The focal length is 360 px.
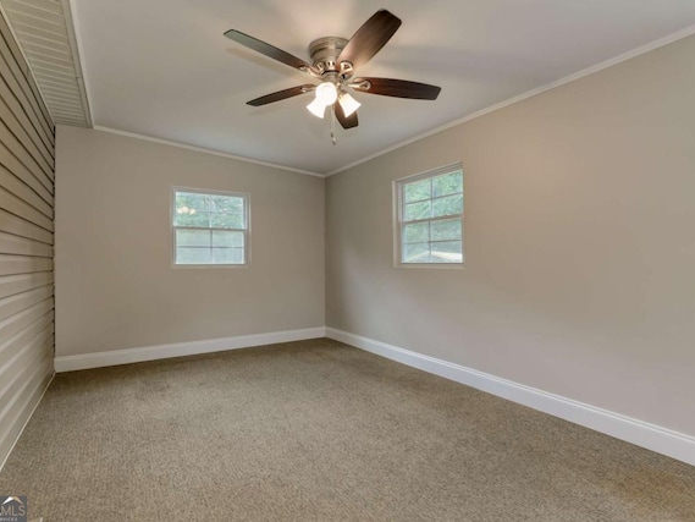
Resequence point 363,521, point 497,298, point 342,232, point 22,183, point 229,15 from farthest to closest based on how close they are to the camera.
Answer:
point 342,232 > point 497,298 > point 22,183 > point 229,15 > point 363,521

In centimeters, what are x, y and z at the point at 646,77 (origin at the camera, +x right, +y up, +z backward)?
(192, 118, -238)

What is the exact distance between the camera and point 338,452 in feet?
7.44

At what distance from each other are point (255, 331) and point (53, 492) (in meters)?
3.17

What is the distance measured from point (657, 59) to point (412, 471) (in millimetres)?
2930

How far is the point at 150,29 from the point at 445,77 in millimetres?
2034

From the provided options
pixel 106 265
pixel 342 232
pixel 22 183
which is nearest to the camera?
pixel 22 183

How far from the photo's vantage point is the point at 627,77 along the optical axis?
8.07 feet

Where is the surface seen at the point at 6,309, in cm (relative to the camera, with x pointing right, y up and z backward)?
(-209, -30, -218)

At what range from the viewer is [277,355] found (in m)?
4.51

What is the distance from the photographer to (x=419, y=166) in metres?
3.99

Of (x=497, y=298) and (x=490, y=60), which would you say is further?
(x=497, y=298)

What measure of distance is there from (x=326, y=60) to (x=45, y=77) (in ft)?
7.43

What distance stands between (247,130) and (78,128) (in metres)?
1.82

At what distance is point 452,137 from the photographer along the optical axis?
3.63 m

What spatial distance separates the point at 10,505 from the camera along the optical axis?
1.69m

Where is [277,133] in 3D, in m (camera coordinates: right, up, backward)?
(-0.76, 1.38, -3.93)

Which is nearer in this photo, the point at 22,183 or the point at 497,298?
the point at 22,183

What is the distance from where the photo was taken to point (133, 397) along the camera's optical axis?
3092 mm

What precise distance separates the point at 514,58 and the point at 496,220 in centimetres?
129

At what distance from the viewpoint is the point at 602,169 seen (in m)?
2.58

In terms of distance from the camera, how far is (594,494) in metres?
1.90

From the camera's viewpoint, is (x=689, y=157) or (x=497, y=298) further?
(x=497, y=298)
